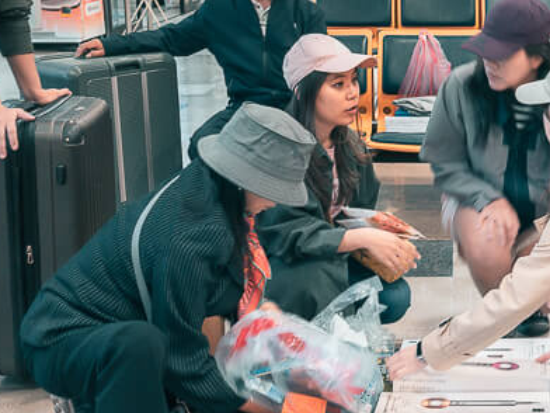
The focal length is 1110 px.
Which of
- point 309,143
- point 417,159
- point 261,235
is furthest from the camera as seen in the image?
point 417,159

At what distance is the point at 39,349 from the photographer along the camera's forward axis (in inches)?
98.7

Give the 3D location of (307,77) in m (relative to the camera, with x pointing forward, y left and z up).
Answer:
(3.25, -0.10, 0.38)

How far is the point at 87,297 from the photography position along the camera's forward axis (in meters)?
2.47

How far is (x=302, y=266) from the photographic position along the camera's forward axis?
314 centimetres

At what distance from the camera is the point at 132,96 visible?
452 cm

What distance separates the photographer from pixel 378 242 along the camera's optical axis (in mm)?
3070

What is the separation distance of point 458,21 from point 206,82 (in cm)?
370

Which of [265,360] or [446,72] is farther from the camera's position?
[446,72]

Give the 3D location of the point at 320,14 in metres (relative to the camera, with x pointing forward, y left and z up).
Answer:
(4.17, -0.17, 0.72)

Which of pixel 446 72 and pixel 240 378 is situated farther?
pixel 446 72

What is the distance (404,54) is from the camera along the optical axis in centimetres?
546

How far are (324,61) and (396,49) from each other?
2.33 m

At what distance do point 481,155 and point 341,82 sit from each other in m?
0.62

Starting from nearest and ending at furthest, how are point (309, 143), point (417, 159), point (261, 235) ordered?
point (309, 143)
point (261, 235)
point (417, 159)

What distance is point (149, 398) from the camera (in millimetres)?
2351

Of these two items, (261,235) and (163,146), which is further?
(163,146)

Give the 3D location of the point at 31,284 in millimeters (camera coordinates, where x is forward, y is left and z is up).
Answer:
(3390, 721, -233)

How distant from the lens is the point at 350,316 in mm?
3155

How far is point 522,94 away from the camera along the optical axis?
2.92 m

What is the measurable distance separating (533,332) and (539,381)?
984mm

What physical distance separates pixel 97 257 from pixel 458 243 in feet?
5.30

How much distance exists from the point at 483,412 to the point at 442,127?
3.93ft
